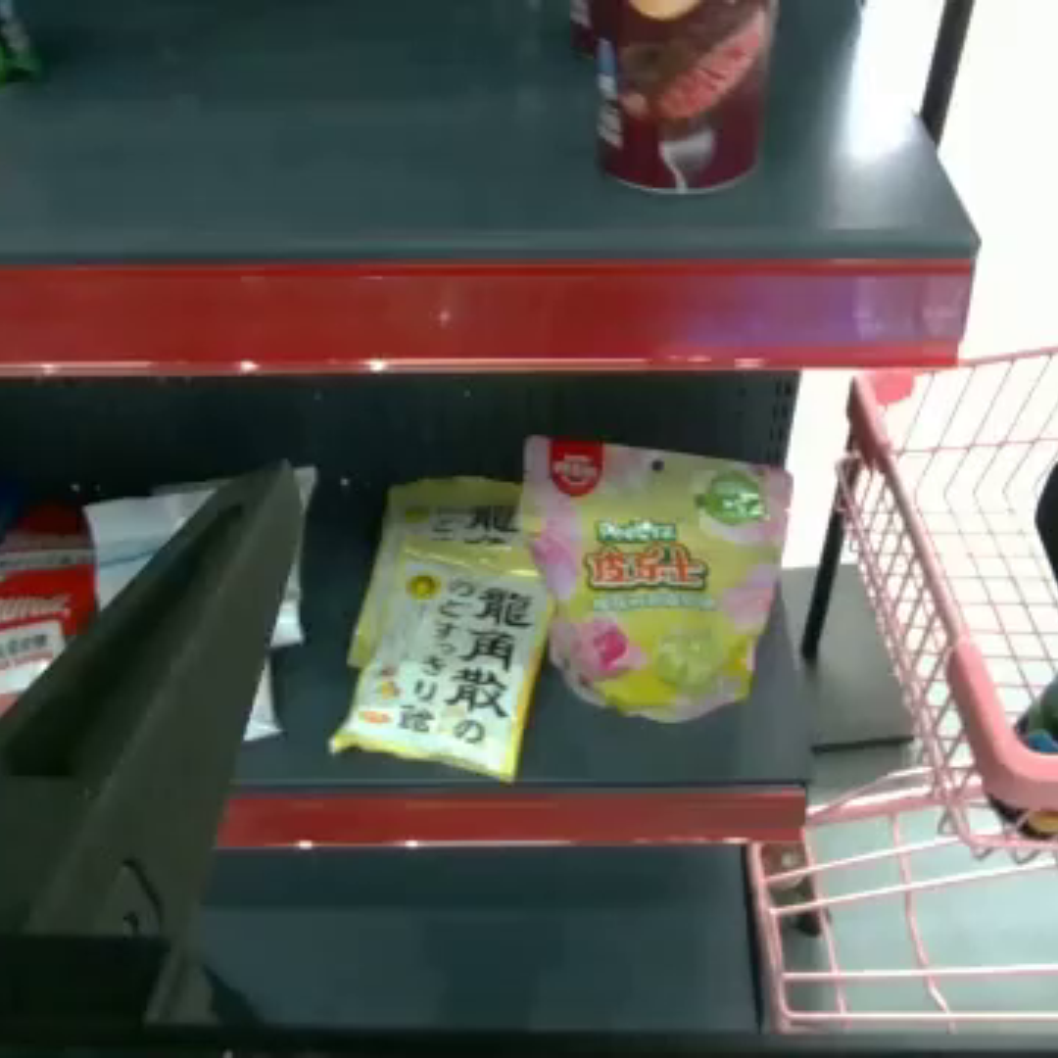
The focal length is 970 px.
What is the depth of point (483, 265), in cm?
35.5
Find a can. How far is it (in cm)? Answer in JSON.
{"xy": [683, 48], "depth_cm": 33.7}
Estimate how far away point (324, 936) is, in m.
0.999
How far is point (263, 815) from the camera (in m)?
0.682
